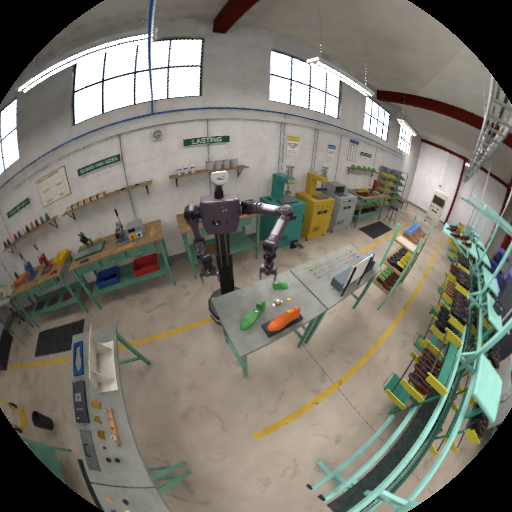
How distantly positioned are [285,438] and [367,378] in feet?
3.719

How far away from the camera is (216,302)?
141.0cm

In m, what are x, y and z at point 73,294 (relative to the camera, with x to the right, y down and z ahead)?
(-2.711, 0.572, 1.627)

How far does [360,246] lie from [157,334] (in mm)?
4175

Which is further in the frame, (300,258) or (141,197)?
(300,258)

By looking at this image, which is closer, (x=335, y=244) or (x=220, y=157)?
(x=220, y=157)

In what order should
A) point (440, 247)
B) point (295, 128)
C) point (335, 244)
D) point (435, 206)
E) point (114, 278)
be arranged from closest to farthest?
point (114, 278), point (295, 128), point (335, 244), point (440, 247), point (435, 206)

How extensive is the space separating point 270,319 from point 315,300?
43.7 cm

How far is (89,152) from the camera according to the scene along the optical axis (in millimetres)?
1352

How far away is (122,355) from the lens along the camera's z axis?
1.552m

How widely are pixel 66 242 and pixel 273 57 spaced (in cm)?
455.9

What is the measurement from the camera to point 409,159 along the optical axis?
547.4 cm

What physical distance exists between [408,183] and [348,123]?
23.361 ft

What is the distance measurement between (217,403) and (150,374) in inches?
32.42

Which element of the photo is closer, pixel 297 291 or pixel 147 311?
pixel 297 291

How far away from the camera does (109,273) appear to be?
2.219 metres

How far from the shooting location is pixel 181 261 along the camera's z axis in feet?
9.934

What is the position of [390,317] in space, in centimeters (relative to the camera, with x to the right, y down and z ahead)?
(206.0, 94.2, 209.5)

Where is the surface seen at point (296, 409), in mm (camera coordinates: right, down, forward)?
(400, 1518, 1285)

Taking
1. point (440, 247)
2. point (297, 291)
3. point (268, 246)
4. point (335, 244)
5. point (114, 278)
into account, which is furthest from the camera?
point (440, 247)

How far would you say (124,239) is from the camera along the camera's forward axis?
6.359ft

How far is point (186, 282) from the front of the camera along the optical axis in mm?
2636

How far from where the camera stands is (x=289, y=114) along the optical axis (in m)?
2.392
